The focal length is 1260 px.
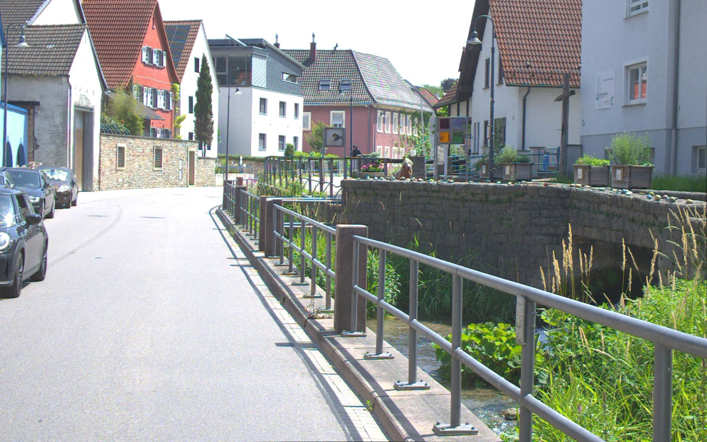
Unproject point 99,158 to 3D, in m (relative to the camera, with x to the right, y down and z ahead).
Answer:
(-12.66, -2.92, 63.61)

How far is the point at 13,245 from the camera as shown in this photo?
53.9 ft

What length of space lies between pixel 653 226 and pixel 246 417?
9.08 m

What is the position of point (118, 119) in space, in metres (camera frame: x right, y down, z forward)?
(-12.51, -5.20, 67.80)

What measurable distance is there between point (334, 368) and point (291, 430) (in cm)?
296

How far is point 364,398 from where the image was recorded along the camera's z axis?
31.6 ft

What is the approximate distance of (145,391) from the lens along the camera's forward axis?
956 cm

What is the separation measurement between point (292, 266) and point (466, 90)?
43.4 metres

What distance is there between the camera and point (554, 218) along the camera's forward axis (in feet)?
63.9

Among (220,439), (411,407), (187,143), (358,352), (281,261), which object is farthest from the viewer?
(187,143)

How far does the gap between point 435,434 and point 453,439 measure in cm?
15

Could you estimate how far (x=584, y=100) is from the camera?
50.1m

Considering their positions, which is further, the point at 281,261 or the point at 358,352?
the point at 281,261

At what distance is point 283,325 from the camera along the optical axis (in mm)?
14560

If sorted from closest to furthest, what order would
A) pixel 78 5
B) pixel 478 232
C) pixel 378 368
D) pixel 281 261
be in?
1. pixel 378 368
2. pixel 478 232
3. pixel 281 261
4. pixel 78 5

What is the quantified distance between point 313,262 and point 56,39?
146 feet

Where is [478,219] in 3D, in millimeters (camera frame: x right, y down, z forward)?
(2114, 51, 20937)

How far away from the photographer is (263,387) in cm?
1005

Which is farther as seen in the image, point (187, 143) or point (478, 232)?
point (187, 143)

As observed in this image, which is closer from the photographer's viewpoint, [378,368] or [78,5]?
[378,368]

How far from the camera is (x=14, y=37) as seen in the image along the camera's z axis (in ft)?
169

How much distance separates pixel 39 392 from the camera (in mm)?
9436

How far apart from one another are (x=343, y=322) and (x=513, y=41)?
37.9 metres
